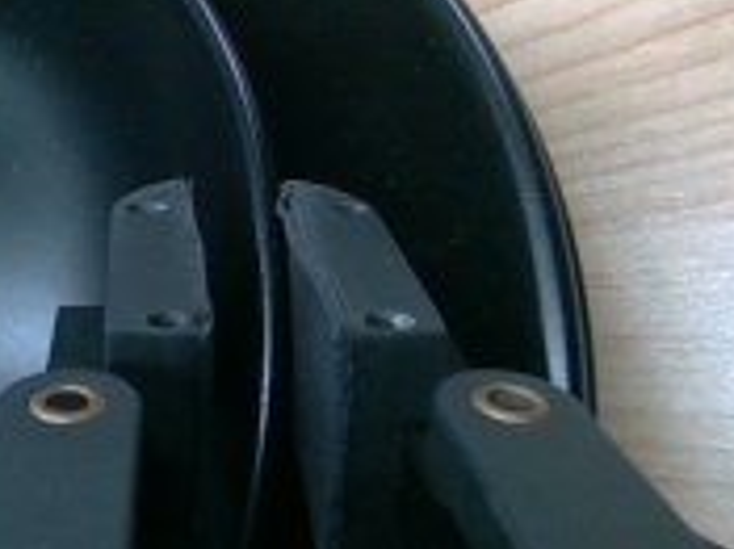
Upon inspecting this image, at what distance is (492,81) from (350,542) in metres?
0.050

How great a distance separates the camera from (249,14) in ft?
0.436

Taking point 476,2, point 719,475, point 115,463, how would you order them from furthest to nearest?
point 476,2 → point 719,475 → point 115,463

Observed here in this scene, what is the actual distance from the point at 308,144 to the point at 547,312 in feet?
0.130

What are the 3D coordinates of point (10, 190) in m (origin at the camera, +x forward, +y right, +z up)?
(0.157, -0.064, 0.015)

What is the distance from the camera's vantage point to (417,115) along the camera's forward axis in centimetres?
10.5

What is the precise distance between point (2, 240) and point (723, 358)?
11.3cm

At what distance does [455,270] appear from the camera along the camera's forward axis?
0.323 feet

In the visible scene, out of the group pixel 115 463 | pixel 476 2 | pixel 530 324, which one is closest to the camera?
pixel 115 463

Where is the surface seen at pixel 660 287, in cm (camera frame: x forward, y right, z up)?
(13.1, 3.7, -0.1)

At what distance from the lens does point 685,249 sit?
0.132 metres

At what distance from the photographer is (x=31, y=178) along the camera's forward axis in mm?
155

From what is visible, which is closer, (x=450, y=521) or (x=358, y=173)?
(x=450, y=521)

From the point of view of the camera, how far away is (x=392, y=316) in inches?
3.13

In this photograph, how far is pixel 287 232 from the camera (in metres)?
0.095

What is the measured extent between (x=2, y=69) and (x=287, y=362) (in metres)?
0.104

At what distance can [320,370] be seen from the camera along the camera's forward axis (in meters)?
0.082

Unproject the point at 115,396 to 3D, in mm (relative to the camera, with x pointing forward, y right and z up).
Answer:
(69, -19, -9)

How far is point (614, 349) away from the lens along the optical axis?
131 mm

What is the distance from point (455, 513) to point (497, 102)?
48 mm

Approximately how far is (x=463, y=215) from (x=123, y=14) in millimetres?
71

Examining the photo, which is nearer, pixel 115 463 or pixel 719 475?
pixel 115 463
